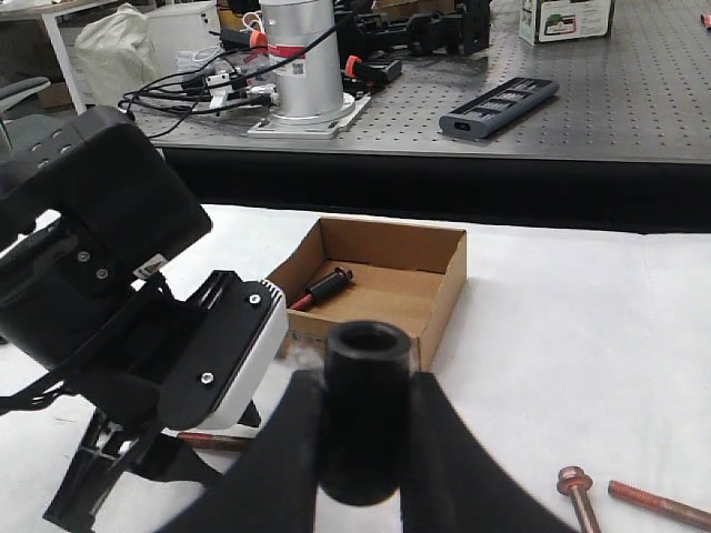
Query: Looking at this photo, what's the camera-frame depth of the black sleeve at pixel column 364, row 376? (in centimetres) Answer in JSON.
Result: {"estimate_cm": 9.9}
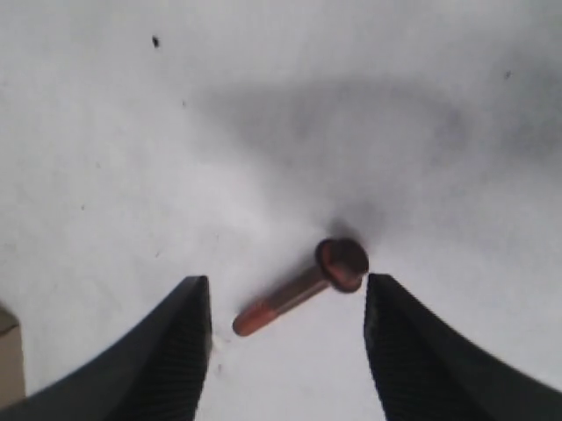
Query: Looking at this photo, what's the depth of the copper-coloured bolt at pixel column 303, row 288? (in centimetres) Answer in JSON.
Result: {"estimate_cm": 16.7}
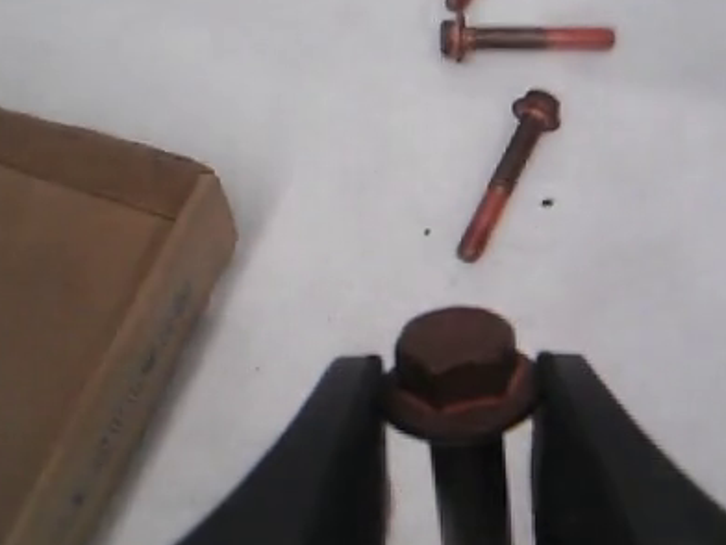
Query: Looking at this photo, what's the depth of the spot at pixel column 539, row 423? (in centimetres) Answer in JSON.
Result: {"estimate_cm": 10.7}
